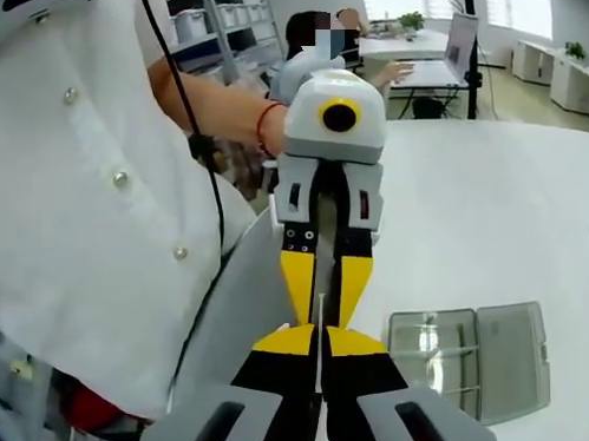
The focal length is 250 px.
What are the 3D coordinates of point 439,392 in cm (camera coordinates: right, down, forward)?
(17.6, 22.1, 22.0)

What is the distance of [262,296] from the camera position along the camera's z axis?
30.6 cm

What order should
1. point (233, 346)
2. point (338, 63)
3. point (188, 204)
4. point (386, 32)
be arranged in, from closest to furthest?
point (338, 63) < point (188, 204) < point (233, 346) < point (386, 32)

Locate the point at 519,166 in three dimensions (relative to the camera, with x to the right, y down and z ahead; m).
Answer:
(0.546, -0.131, 0.414)

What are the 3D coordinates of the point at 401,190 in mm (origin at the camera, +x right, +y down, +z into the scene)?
(221, -62, 481)

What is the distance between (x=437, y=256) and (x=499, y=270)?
115 mm

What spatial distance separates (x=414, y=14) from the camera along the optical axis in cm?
193.3

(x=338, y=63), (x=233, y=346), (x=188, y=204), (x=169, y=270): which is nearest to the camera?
(x=338, y=63)

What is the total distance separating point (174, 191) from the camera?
206 mm

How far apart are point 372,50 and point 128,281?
7.365 feet

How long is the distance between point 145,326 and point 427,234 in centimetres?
42.5

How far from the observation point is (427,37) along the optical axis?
196.2 centimetres

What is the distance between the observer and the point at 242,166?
1.07m

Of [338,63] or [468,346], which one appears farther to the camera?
[468,346]

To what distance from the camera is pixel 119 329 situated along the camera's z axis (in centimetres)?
14.7

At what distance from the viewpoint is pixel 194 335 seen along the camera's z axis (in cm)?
22.7

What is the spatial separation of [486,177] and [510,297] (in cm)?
29.5

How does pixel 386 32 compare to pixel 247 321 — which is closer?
pixel 247 321

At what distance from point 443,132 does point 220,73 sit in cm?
183.7

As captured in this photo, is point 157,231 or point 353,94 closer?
point 353,94

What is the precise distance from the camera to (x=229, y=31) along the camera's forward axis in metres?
1.67

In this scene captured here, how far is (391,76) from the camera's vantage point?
682mm

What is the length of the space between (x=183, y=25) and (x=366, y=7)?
3.69 meters
